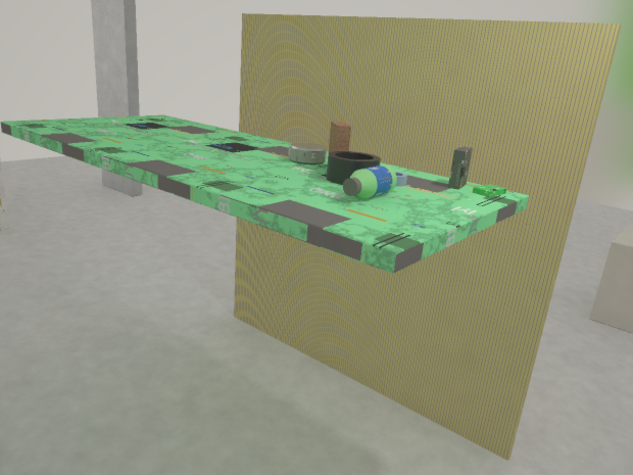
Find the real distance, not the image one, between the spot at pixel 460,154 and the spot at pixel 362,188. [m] About 0.26 meters
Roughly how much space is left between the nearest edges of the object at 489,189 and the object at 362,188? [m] About 0.18 meters
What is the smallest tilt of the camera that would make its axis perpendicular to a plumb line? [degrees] About 19 degrees
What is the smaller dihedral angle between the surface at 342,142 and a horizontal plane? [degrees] About 90 degrees
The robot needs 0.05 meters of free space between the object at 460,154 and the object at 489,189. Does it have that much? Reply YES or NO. NO
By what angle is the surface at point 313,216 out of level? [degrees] About 0 degrees
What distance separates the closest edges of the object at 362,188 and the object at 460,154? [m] About 0.15 meters
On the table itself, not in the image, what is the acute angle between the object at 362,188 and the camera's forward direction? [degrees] About 37 degrees
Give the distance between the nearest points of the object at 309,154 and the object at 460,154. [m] About 0.28 meters
